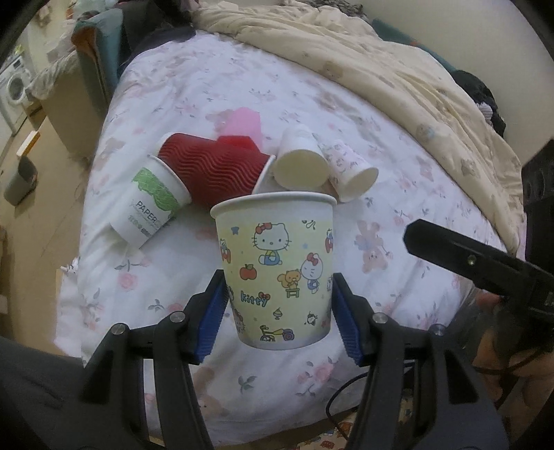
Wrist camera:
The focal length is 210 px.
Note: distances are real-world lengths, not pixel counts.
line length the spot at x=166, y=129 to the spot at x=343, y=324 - 343 mm
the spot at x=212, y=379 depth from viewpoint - 154 mm
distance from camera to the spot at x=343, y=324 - 84 mm
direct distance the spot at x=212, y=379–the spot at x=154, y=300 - 96 mm
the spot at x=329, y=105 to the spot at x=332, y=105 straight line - 9 mm
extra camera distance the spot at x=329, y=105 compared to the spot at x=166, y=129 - 142 mm
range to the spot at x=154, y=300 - 178 mm
